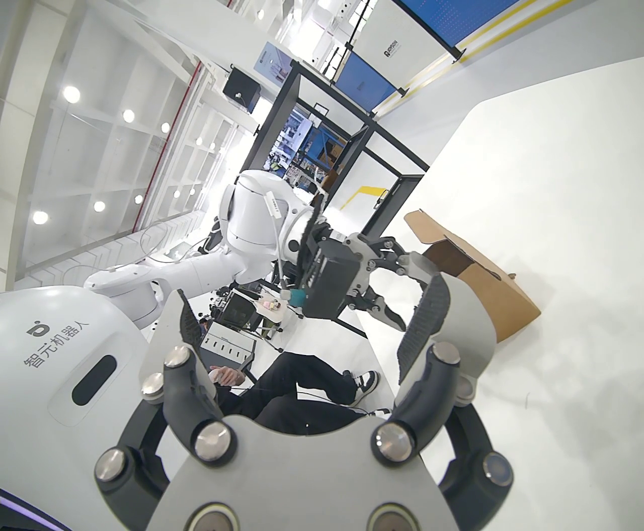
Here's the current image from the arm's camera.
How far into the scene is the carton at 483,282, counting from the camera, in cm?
24.5 centimetres

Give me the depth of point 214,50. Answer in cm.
346.7 centimetres

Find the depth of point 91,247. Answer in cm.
391.6 centimetres

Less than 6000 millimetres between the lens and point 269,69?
Yep

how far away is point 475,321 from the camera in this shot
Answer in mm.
76 millimetres

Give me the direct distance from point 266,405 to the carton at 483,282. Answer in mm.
927 millimetres

